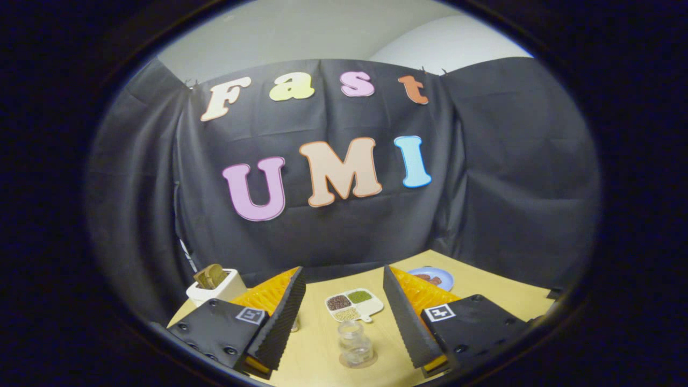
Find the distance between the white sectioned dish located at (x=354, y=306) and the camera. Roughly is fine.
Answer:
In camera coordinates, the white sectioned dish located at (x=354, y=306) has a depth of 42 cm.
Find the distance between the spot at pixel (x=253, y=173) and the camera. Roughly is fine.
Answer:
In camera coordinates, the spot at pixel (x=253, y=173) has a depth of 66 cm.
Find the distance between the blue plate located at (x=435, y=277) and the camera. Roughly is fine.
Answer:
In camera coordinates, the blue plate located at (x=435, y=277) has a depth of 52 cm.
